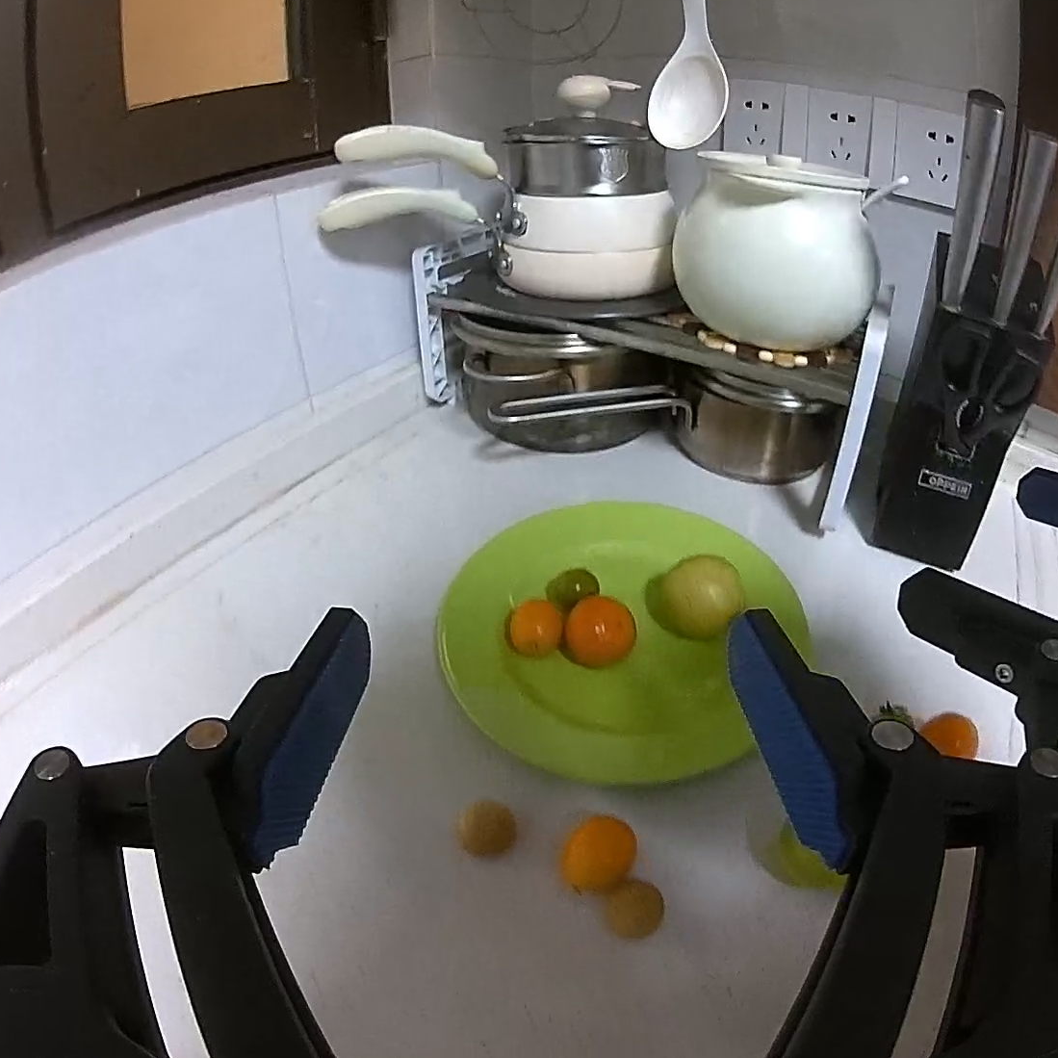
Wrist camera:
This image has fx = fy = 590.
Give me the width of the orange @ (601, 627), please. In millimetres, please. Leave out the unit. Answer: 39
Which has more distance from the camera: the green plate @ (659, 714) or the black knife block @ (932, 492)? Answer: black knife block
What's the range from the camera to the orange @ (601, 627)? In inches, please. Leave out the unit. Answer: 12.3
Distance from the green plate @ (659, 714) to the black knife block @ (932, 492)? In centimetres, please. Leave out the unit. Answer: 25.7
